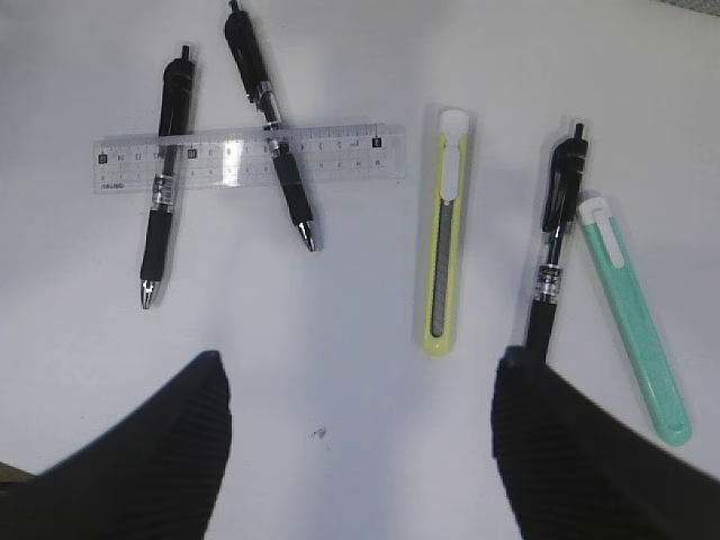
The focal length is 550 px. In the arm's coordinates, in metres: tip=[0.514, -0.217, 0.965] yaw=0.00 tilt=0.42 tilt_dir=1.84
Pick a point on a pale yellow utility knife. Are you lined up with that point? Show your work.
Pale yellow utility knife: at (444, 236)
Where the gripper would land: (388, 289)
Gap right in the picture: about 0.030 m
Gap up in the picture: about 0.028 m
Picture right, in the arm's axes = (cos(yaw), sin(yaw)) = (cos(0.00), sin(0.00)) = (1.000, 0.000)
Picture up, in the arm's axes = (-sin(yaw), cos(yaw)) = (0.000, 1.000)
Move = gap right * picture right + gap up * picture up = 0.030 * (1.000, 0.000) + 0.028 * (0.000, 1.000) = (0.030, 0.028) m
Goal = tip + move = (0.514, -0.217) + (0.030, 0.028) = (0.544, -0.189) m
Length of the move = sqrt(0.030^2 + 0.028^2) = 0.041 m
Lined up (within 0.02 m)? 0.041 >= 0.02, so no
